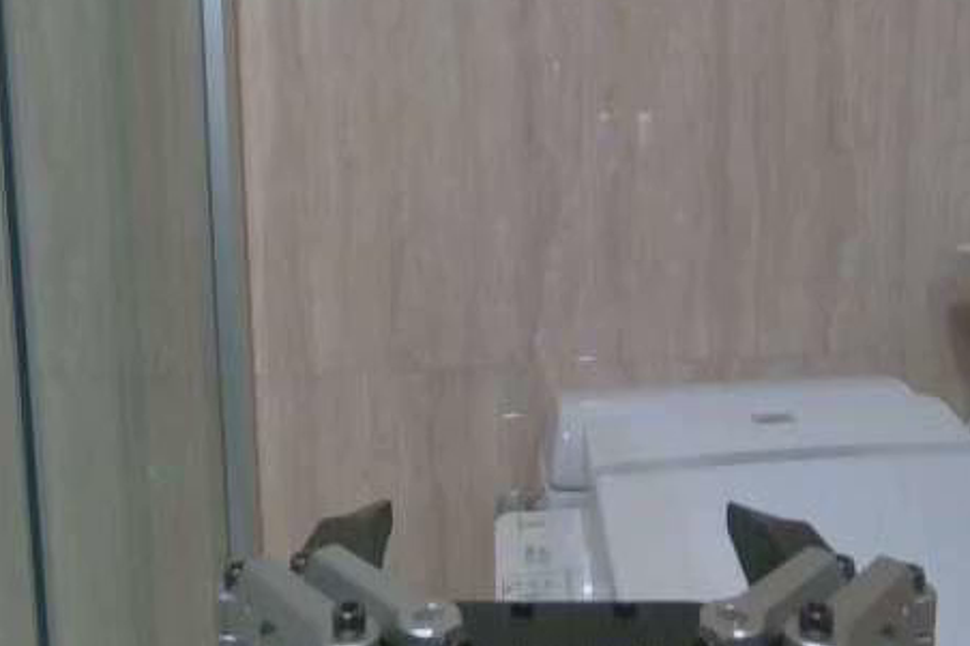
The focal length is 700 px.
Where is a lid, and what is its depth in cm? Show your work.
Position in the image: (664, 428)
Opposite edges: (543, 445), (940, 403)
Size in pixels = sqrt((940 - 543)**2 + (445 - 403)**2) = 399 px
Actual size ~ 42.4 cm
Depth = focal length * actual size / size in pixels = 700 * 42.4 / 399 = 74.4 cm
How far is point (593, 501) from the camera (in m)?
0.644
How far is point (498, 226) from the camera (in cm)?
91.5
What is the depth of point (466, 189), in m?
0.909
